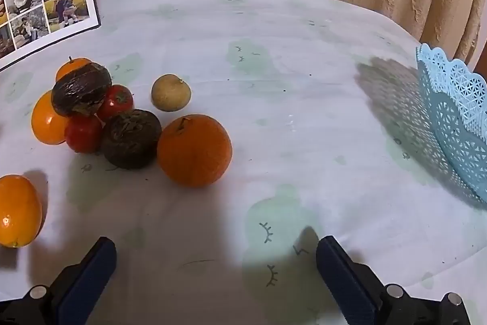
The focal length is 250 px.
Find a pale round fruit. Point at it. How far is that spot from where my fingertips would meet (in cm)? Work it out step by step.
Where the fingertips would meet: pixel (215, 238), depth ≈ 12.9 cm
Pale round fruit: pixel (171, 93), depth ≈ 16.0 cm
Ahead = object depth − fingertip depth = 16.0 − 12.9 = 3.1 cm
Right of the fingertips ≈ -2.9 cm
Down from the fingertips ≈ -8.8 cm
Straight-line distance = √(ahead² + right² + down²) = √(3.1² + (-2.9)² + (-8.8)²) = 9.8 cm
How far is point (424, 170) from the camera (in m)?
0.137
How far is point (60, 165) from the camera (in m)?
0.148
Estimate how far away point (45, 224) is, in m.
0.122
